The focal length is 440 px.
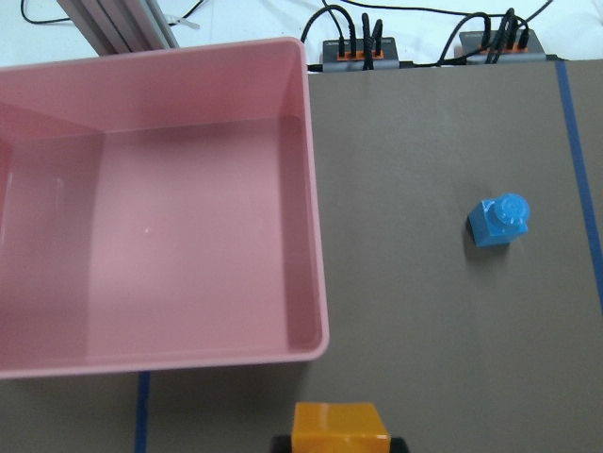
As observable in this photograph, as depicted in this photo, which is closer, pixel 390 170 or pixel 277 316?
pixel 277 316

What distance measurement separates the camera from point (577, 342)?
1.184ft

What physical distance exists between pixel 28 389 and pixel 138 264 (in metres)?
0.139

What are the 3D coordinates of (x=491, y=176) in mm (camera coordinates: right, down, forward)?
(176, -45, 408)

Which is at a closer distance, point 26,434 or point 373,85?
point 26,434

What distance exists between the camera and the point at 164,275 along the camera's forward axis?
1.309 feet

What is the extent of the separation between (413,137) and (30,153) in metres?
0.388

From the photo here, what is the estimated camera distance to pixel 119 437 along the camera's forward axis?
0.363 meters

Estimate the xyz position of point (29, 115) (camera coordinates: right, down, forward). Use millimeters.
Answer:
(-260, -104, 414)

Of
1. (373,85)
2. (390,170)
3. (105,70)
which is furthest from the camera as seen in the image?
(373,85)

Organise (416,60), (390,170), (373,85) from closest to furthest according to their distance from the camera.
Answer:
(390,170)
(373,85)
(416,60)

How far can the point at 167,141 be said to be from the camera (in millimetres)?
439

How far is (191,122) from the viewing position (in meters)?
0.439

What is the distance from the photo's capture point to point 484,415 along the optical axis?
0.350 metres

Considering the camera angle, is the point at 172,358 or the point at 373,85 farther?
the point at 373,85

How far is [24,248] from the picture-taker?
0.416m

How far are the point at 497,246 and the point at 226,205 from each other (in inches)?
9.84

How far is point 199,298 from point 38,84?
0.756 ft

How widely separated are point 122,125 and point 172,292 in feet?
0.585

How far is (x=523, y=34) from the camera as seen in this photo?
518 mm

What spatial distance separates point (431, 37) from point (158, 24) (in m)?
0.375

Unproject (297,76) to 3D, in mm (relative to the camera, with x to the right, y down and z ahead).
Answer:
(-5, -128, 377)

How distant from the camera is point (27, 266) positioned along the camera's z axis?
410 millimetres
